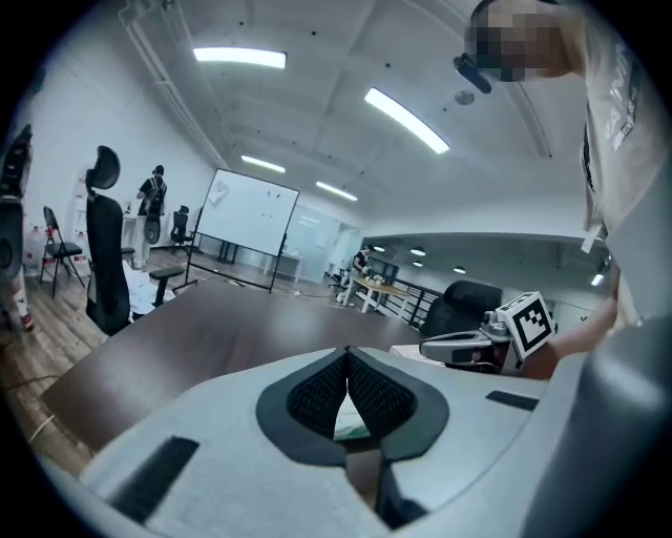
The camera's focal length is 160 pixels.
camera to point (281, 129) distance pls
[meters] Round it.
3.06 m

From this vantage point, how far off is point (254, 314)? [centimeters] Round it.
52 cm

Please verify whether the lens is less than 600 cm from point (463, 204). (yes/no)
Yes

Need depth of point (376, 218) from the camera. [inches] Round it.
205 in

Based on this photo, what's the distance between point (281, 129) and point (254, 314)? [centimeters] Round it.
459 cm

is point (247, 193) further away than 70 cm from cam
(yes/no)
Yes

